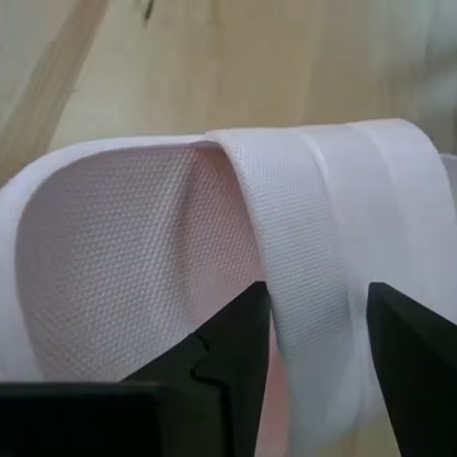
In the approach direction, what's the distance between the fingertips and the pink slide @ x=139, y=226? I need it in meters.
0.008 meters
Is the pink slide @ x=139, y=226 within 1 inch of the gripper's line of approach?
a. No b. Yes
a. No
